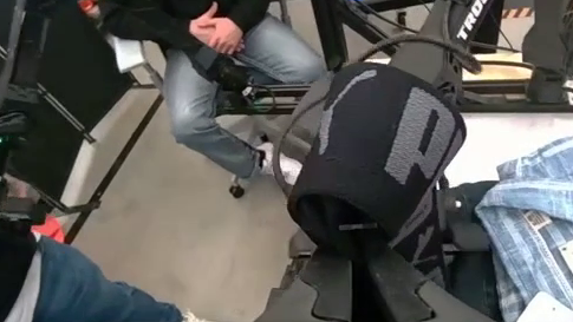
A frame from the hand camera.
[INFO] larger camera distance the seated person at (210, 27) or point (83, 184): point (83, 184)
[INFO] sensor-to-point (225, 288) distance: 1.57 m
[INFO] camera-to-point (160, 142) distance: 2.35 m
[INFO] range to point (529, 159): 0.38 m
